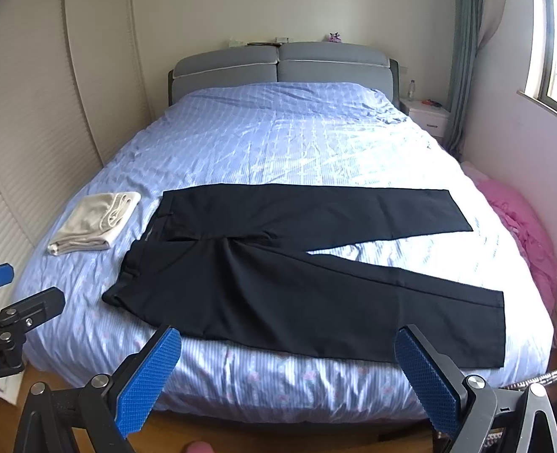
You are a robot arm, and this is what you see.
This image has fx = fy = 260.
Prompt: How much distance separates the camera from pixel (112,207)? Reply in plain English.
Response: From where the picture was taken, pixel (112,207) is about 67.7cm away.

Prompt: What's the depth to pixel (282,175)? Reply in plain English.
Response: The camera is separated from pixel (282,175) by 81.0cm.

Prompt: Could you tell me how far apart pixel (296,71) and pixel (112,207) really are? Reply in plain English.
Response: A straight line from pixel (296,71) to pixel (112,207) would be 163.5cm long.

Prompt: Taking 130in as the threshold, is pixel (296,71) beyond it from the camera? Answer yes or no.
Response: No.

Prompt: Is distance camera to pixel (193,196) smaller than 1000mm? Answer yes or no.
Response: Yes.

